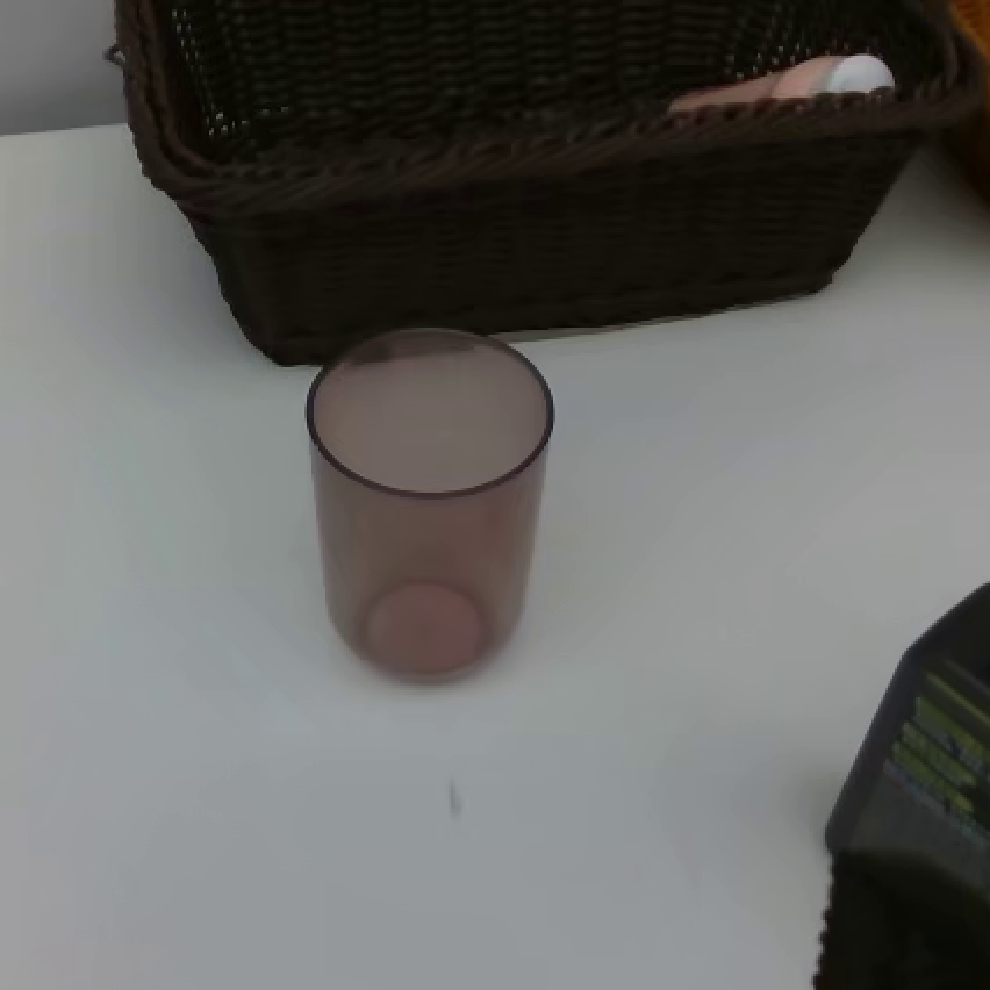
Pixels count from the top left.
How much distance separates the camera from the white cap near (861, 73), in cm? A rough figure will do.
51 centimetres
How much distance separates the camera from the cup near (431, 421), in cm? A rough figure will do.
43 centimetres
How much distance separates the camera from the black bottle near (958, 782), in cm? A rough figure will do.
35 centimetres
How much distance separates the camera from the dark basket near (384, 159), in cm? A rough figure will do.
47 centimetres
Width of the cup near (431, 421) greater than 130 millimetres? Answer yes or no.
No
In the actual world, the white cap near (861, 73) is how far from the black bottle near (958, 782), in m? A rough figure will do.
0.28 metres
